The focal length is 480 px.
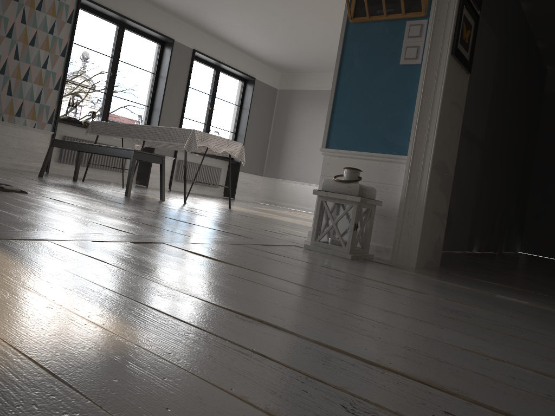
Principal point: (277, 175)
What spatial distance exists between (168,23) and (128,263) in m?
7.63

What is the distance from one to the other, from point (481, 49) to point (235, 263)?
12.8ft

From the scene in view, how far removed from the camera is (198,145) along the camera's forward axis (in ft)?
16.6

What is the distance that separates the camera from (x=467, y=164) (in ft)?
15.4

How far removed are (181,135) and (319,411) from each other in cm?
464

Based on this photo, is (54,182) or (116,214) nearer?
(116,214)

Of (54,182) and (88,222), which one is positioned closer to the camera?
(88,222)

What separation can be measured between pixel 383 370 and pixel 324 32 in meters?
7.55

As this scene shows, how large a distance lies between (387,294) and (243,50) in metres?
8.65

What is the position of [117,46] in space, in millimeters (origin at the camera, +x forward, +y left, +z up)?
(7761, 2592, 2088)

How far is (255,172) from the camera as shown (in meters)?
10.6

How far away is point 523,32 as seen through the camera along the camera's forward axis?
6014 millimetres

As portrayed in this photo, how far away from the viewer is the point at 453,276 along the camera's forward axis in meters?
2.49

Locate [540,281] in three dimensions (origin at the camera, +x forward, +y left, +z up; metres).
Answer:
(3.06, -1.68, -0.68)

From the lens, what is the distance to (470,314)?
4.85 ft

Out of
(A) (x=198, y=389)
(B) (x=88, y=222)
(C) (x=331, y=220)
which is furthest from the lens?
(C) (x=331, y=220)

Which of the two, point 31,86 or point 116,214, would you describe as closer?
point 116,214

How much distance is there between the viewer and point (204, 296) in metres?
1.13

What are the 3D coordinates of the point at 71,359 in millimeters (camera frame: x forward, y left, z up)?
(646, 277, -248)

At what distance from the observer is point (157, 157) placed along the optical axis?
4.82m

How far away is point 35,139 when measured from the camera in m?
6.68

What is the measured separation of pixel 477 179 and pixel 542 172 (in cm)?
334

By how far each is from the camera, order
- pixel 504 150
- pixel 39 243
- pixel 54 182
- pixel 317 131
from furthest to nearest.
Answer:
pixel 317 131, pixel 504 150, pixel 54 182, pixel 39 243
